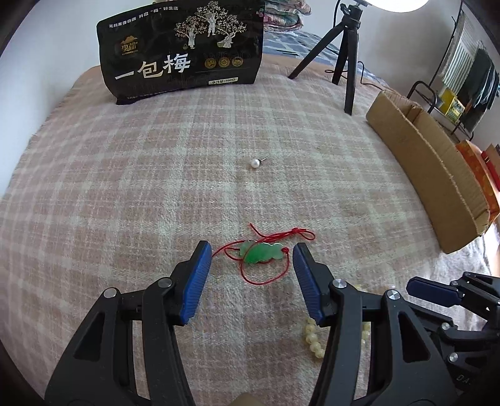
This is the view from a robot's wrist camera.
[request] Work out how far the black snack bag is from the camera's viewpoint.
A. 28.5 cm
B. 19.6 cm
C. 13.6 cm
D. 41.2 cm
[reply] B
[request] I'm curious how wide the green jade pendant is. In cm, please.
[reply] 1.4 cm
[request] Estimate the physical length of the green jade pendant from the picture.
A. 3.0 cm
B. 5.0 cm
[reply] A
